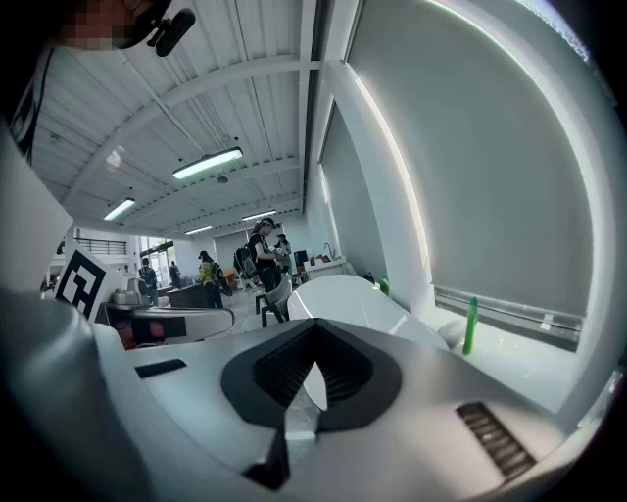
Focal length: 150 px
1. How far is the spot at <343, 295> from where the picture was taken?
~1.29 meters
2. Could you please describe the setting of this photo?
It is a large white indoor room with a ribbed ceiling, bright strip lights and large grey panels along one wall.
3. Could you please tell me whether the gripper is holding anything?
The gripper doesn't appear to be clearly holding any object.
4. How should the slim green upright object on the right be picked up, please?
Close the gripper gently around its sides and lift it straight up so that it doesn't tip over.
